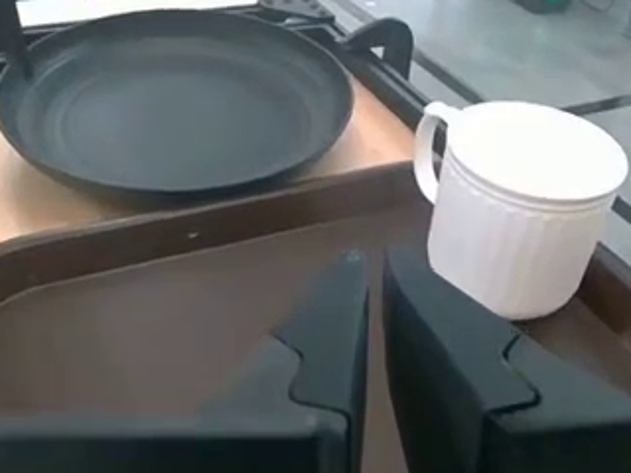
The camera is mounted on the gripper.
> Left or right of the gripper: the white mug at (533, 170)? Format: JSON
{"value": "right"}
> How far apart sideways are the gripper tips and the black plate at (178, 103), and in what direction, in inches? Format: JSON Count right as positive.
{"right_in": -4.8}
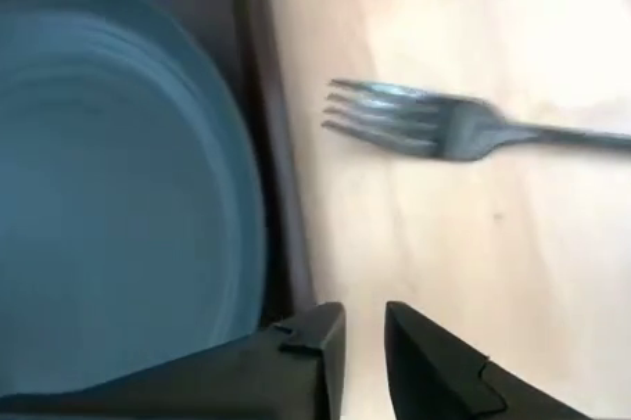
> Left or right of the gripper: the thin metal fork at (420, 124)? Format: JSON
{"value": "right"}
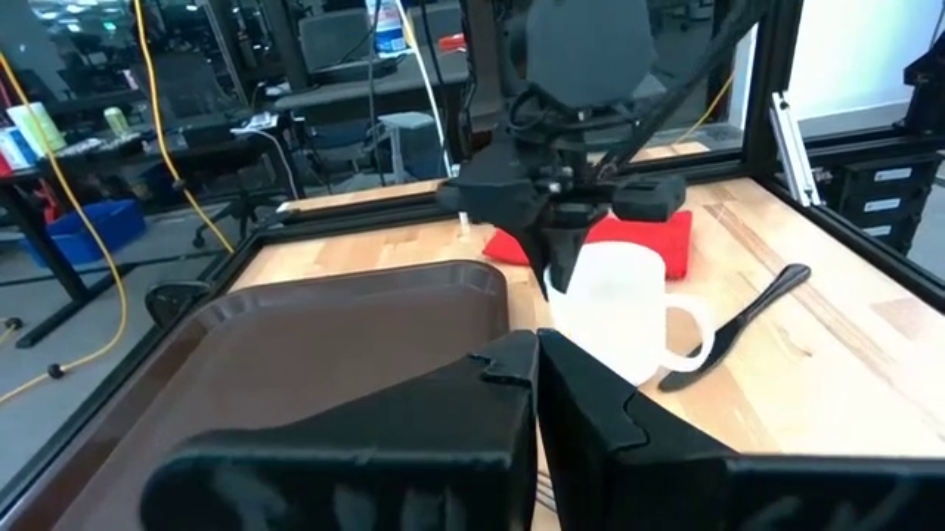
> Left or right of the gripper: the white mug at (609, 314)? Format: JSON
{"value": "right"}
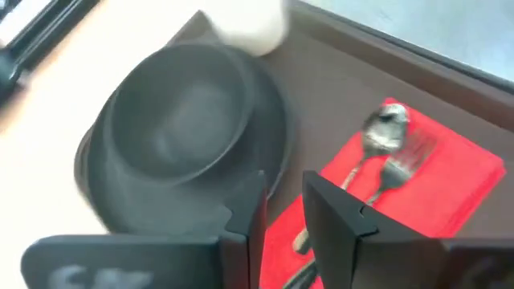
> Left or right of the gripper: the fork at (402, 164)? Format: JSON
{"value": "right"}
